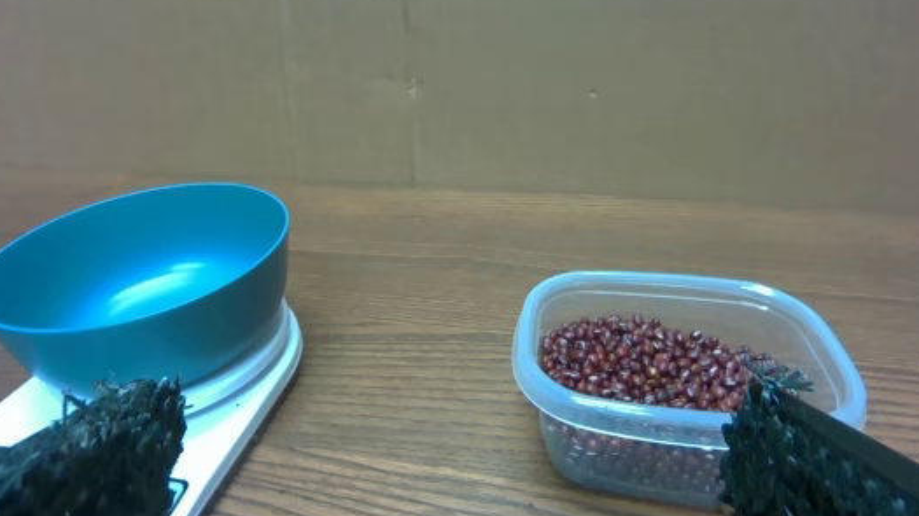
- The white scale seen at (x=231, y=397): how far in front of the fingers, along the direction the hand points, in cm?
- 17.4 cm
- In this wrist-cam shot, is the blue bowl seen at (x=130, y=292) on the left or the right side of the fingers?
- left
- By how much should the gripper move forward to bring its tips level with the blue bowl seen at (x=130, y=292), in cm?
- 25.2 cm
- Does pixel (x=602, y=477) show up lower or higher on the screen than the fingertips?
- lower
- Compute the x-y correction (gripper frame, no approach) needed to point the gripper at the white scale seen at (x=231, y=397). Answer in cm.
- 13.3 cm to the left; 16.5 cm down
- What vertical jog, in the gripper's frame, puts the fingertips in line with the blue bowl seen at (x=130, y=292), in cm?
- 14.6 cm down
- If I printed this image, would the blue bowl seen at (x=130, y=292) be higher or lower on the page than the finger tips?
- higher
